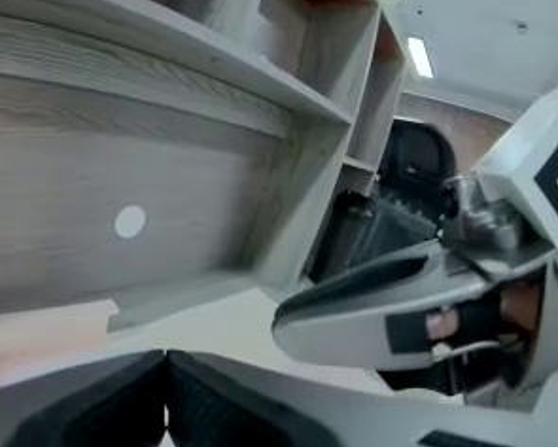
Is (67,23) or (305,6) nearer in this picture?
(67,23)

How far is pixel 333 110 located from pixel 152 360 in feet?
1.345

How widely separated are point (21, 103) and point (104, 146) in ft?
0.353

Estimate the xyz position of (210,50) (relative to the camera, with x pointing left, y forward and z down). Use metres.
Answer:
(0.049, 0.218, -0.149)

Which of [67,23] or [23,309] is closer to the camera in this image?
[67,23]

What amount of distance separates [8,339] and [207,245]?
1.220ft

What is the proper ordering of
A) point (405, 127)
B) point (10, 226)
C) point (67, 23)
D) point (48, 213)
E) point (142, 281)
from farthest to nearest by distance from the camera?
point (405, 127) → point (142, 281) → point (48, 213) → point (10, 226) → point (67, 23)

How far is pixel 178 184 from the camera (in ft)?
1.310

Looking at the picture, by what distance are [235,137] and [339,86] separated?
0.210 meters

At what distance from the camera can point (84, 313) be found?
23.7 cm

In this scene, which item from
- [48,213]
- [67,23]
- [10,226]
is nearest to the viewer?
[67,23]

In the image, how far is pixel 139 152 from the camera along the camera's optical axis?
320 millimetres

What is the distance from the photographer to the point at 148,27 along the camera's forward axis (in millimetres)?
170

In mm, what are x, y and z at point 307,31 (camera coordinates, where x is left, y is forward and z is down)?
(-77, 508, -361)

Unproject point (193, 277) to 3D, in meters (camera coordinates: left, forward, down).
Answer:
(0.150, 0.502, 0.101)

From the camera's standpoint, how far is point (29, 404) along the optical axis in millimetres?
44

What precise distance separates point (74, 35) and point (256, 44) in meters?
0.298

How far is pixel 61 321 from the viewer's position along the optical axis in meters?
0.212

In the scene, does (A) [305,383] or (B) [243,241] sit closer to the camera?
(A) [305,383]

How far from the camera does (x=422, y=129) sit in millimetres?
737

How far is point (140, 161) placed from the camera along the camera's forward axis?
12.89 inches

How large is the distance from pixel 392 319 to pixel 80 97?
1.039 ft

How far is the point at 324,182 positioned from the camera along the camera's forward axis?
531 mm
